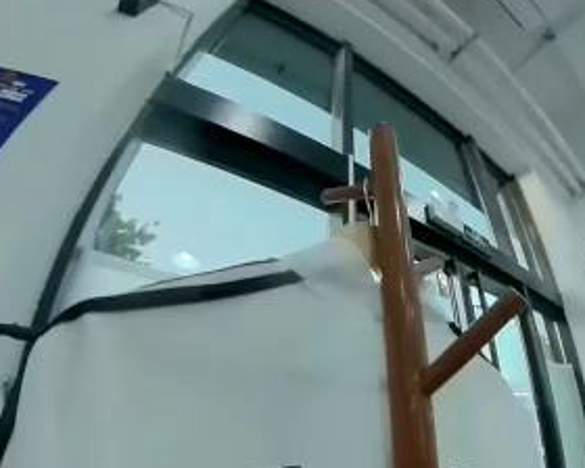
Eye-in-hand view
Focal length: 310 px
Please tell me the depth of the surface at (153, 107) as seen from the camera. Roughly is fine.
=> 1.3m
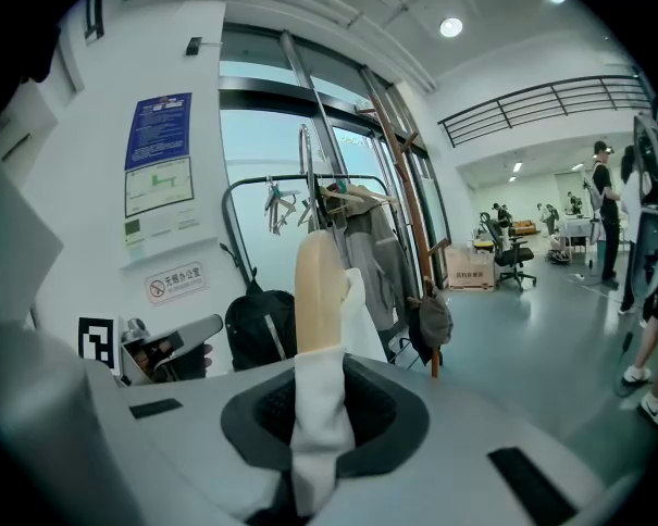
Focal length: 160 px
Please tell me the depth of the surface at (207, 187) as seen from the camera. Roughly is fine.
=> 0.6m
